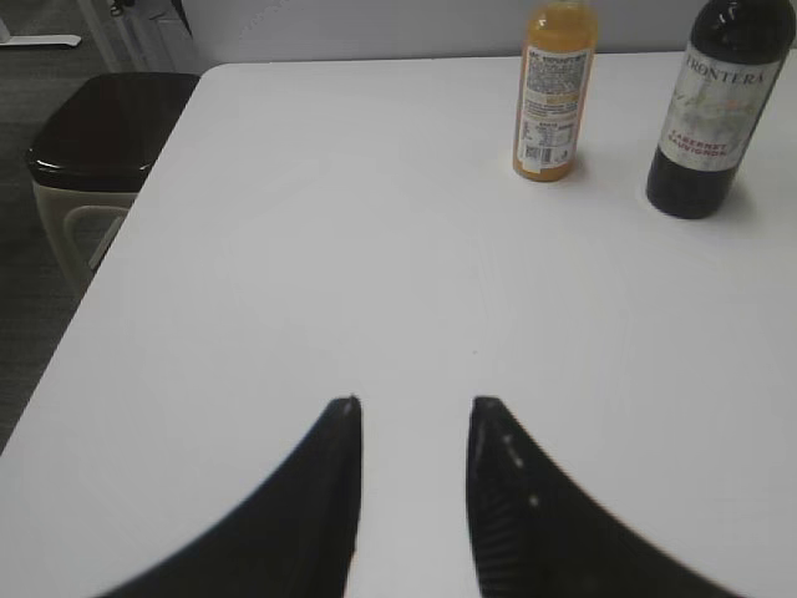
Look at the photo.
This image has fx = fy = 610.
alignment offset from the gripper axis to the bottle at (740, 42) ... 185 mm to the right / 76 mm up.
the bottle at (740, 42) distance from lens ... 345 mm.
